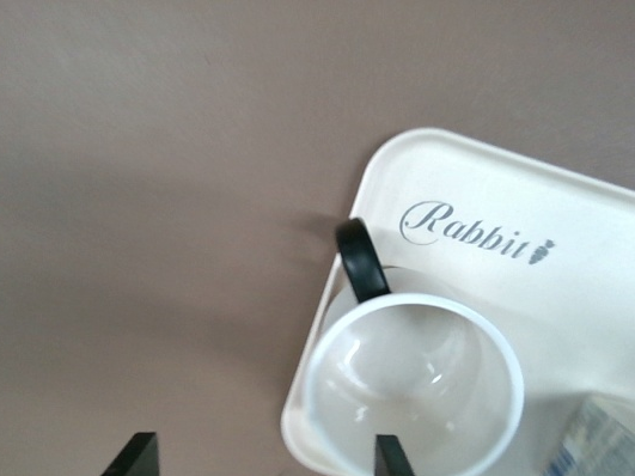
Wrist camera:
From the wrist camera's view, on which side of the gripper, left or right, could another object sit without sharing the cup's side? Left.
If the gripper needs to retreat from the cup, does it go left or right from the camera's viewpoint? Left.
